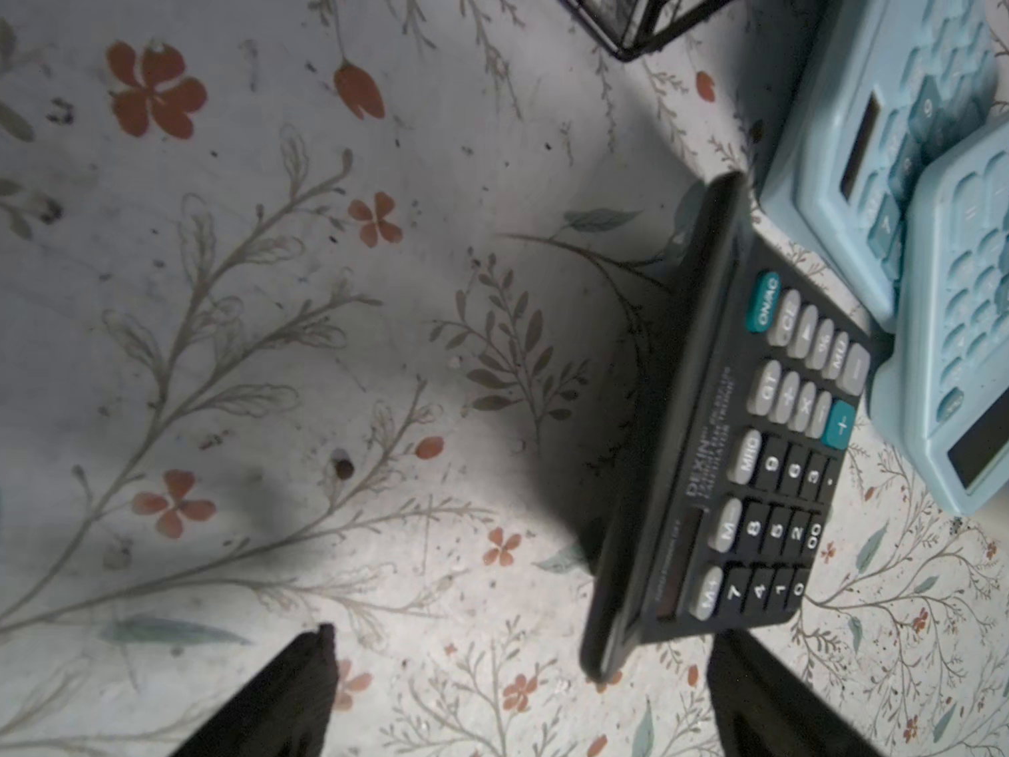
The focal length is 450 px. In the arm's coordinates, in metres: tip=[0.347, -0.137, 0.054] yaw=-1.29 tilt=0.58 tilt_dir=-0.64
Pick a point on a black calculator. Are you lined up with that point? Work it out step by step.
Black calculator: at (767, 361)
Going straight down, the gripper lands at: (452, 567)
Error right in the picture ≈ 0.096 m
Error up in the picture ≈ 0.055 m
Picture right, in the arm's axes = (cos(yaw), sin(yaw)) = (cos(-1.29), sin(-1.29)) = (0.277, -0.961)
Picture up, in the arm's axes = (-sin(yaw), cos(yaw)) = (0.961, 0.277)
Move = error right · picture right + error up · picture up = 0.096 · (0.277, -0.961) + 0.055 · (0.961, 0.277) = (0.079, -0.077) m
Goal = tip + move = (0.347, -0.137) + (0.079, -0.077) = (0.426, -0.214) m
Distance to move = √(0.079² + (-0.077)²) = 0.110 m
Lined up (within 0.02 m)? 0.110 ≥ 0.02, so no
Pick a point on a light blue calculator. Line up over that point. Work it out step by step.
Light blue calculator: at (972, 389)
Going straight down, the gripper lands at: (452, 567)
Error right in the picture ≈ 0.234 m
Error up in the picture ≈ 0.040 m
Picture right, in the arm's axes = (cos(yaw), sin(yaw)) = (cos(-1.29), sin(-1.29)) = (0.277, -0.961)
Picture up, in the arm's axes = (-sin(yaw), cos(yaw)) = (0.961, 0.277)
Move = error right · picture right + error up · picture up = 0.234 · (0.277, -0.961) + 0.040 · (0.961, 0.277) = (0.103, -0.214) m
Goal = tip + move = (0.347, -0.137) + (0.103, -0.214) = (0.450, -0.351) m
Distance to move = √(0.103² + (-0.214)²) = 0.237 m
Lined up to begin with (within 0.02 m)? 0.237 ≥ 0.02, so no
